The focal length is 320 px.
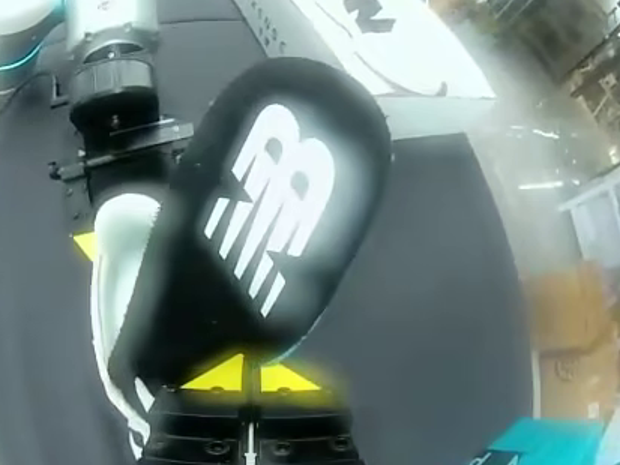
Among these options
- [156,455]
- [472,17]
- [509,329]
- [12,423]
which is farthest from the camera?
[472,17]

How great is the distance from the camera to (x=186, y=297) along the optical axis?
0.105m

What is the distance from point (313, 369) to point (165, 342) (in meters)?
0.192

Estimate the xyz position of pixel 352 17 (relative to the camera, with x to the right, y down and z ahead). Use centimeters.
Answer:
(8.3, -34.6, 42.6)

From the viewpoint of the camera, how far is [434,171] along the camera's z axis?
40.9cm

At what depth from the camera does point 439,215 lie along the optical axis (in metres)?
0.387

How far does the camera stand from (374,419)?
0.280m

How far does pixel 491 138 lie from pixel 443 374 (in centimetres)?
208.0

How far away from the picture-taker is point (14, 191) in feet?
0.723

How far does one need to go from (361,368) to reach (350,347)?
0.082 feet

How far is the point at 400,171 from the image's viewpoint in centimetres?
38.5

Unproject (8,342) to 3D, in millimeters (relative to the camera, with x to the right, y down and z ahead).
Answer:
(-274, 104, 179)

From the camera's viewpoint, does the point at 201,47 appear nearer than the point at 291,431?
No

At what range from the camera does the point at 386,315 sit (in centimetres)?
31.8

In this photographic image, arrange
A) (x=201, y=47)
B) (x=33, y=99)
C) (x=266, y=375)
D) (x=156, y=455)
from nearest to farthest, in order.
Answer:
(x=156, y=455), (x=266, y=375), (x=33, y=99), (x=201, y=47)

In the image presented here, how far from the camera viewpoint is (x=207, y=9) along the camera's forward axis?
15.04 inches

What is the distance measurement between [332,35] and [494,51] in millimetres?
3308

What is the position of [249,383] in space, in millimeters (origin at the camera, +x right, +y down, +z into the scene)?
(-18, 47, 90)

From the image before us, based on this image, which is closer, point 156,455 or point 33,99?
point 156,455

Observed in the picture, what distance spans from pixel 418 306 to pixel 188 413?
309 millimetres

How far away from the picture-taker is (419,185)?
1.279 ft

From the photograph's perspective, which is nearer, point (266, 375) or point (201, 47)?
point (266, 375)

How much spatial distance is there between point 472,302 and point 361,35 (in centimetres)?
41.7
